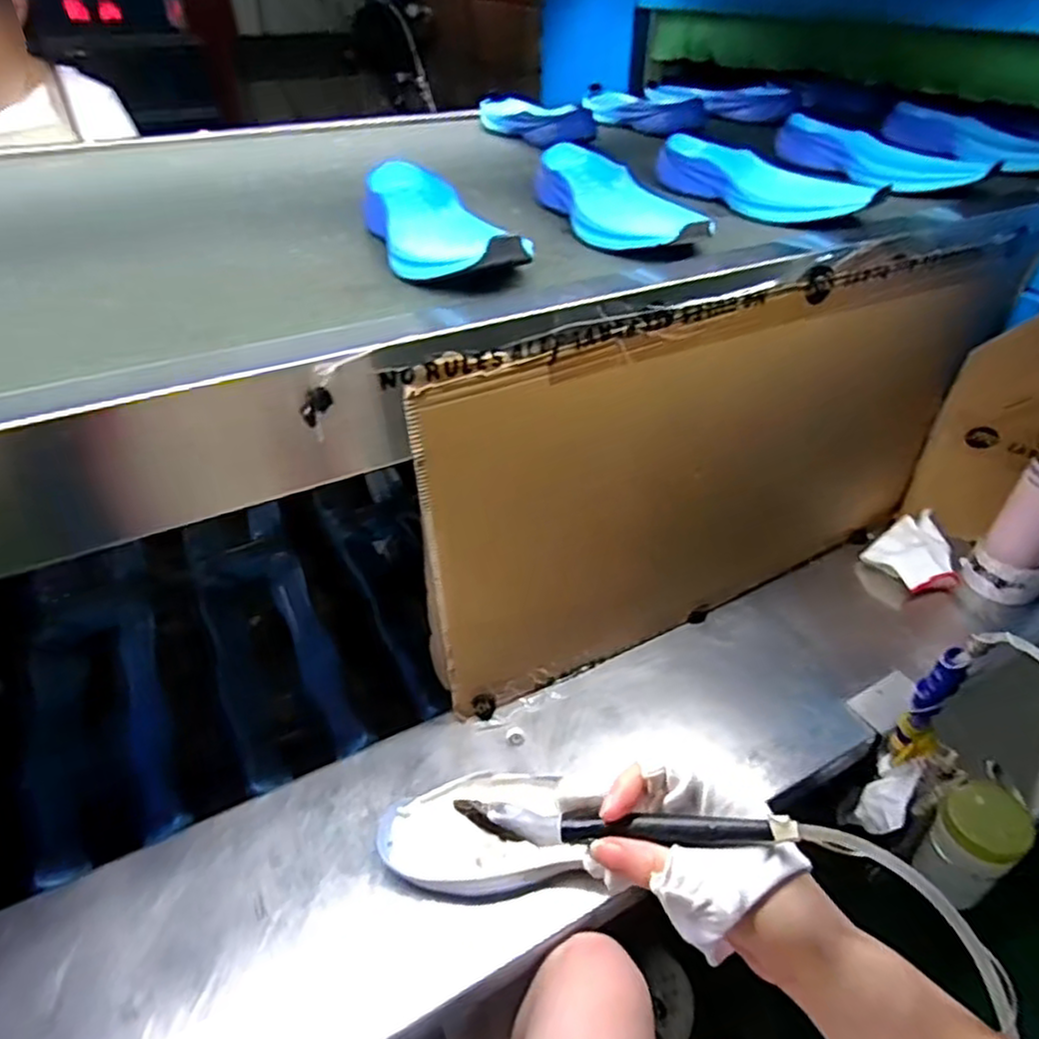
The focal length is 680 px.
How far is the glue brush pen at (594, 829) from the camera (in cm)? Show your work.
Opposite edges: (466, 818), (796, 837)
Actual size parallel to the image plane ≈ 16.3 cm
Apparent size = sqrt((796 - 466)^2 + (837 - 818)^2) = 331 px
Depth = focal length * actual size / apparent size = 680 * 16.3 / 331 = 33.5 cm
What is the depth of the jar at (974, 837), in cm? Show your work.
Opposite edges: (1015, 792), (930, 881)
Actual size parallel to the image plane ≈ 12.6 cm
Apparent size = sqrt((1015 - 930)^2 + (881 - 792)^2) = 123 px
Depth = focal length * actual size / apparent size = 680 * 12.6 / 123 = 69.7 cm
